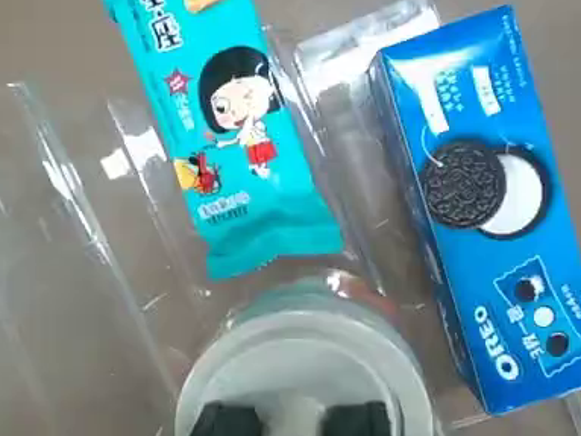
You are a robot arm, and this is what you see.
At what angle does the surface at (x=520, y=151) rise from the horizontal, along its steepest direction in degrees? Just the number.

0

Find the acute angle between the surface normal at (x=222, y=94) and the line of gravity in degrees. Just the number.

3

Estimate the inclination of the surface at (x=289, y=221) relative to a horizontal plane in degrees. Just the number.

40

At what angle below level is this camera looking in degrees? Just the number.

85

